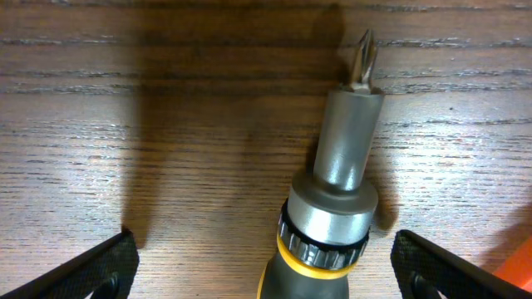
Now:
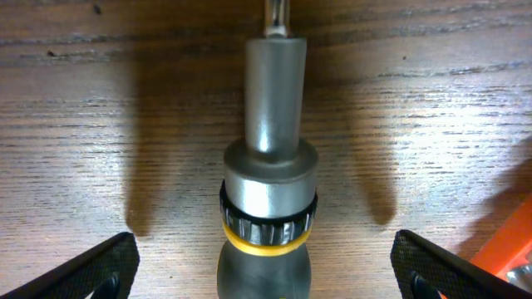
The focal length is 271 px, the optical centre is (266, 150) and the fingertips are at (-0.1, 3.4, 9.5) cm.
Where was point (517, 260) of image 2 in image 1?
[527, 288]
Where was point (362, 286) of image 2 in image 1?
out of view
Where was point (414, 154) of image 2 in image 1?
[445, 189]
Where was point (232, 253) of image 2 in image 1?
[283, 271]
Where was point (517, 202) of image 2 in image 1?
[527, 234]
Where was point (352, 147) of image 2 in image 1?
[392, 180]
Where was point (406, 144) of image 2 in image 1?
[440, 180]
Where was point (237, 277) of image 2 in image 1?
[284, 295]
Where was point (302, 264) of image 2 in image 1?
[342, 287]
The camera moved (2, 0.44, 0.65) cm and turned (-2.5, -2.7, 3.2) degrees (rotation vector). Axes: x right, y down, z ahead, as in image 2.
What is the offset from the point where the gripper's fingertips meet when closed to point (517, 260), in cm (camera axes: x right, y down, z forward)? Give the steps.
Match in image 1: (527, 288)
Lens distortion: small
With the camera's turn undone = (527, 288) rotated by (2.5, 2.7, -3.2) degrees = (554, 264)
Shift in x = 554 - 517 = 37 px
Pixels from centre = 554 - 266 = 288 px
Depth = (focal length * move right - pixels from centre * move ahead) / shift = (271 * 2 - 288 * 0.65) / 37 = (542 - 187.2) / 37 = 354.8 / 37 = 9.6 cm
Right of the camera: about 9.0 cm
Down from the camera: about 4.0 cm
From the fingertips = (right, down, depth) - fingertips = (9.0, 4.0, 9.6) - (-0.1, 3.4, 9.5) = (9.1, 0.6, 0.1) cm
Between the fingers? no
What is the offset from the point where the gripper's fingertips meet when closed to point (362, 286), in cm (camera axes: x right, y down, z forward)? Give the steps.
Match in image 1: out of view, so can't triangulate
Depth: about 12.7 cm
Right of the camera = (x - centre x) * depth / focal length = (362 - 266) * 12.7 / 271 = 4.5 cm
Down from the camera = (y - centre y) * depth / focal length = (286 - 150) * 12.7 / 271 = 6.4 cm
From the fingertips = (right, down, depth) - fingertips = (4.5, 6.4, 12.7) - (-0.1, 3.4, 9.5) = (4.6, 3.0, 3.2) cm
Between the fingers? no
